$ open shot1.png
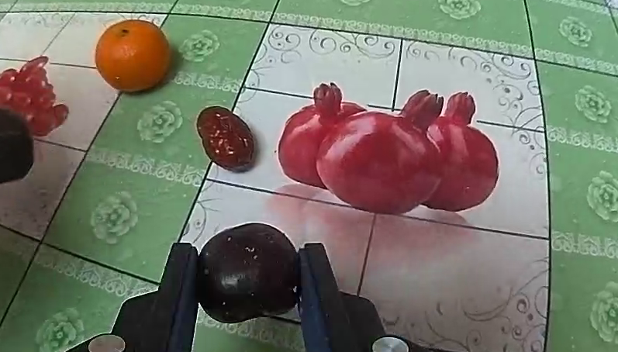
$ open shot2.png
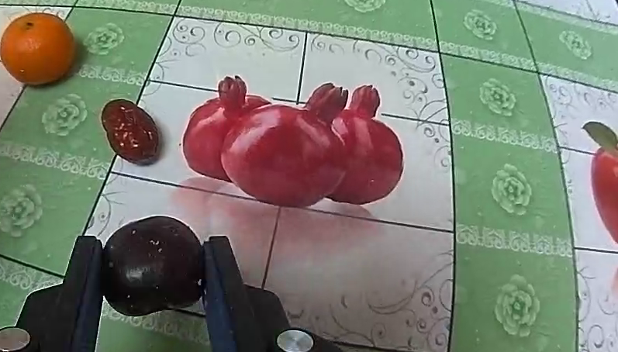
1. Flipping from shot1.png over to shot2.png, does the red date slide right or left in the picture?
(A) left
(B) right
(A) left
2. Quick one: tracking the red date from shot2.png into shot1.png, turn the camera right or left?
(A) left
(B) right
(B) right
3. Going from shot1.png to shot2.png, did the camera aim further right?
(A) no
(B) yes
(B) yes
